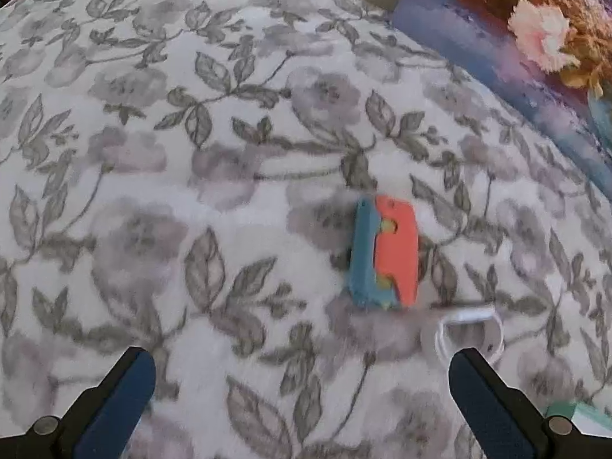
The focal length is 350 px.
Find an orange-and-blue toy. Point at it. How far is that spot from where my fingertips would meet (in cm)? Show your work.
Where the fingertips would meet: pixel (299, 341), depth ≈ 13.1 cm
Orange-and-blue toy: pixel (385, 252), depth ≈ 20.9 cm
Ahead = object depth − fingertip depth = 20.9 − 13.1 = 7.8 cm
Right of the fingertips ≈ 5.2 cm
Down from the fingertips ≈ -3.3 cm
Distance = √(ahead² + right² + down²) = √(7.8² + 5.2² + (-3.3)²) = 9.9 cm
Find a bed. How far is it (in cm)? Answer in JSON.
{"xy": [73, 201], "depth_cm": 20.5}
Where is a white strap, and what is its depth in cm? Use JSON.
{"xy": [468, 333], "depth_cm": 21.8}
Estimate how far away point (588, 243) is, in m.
0.27
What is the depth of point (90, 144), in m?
0.22
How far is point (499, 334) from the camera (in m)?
0.20
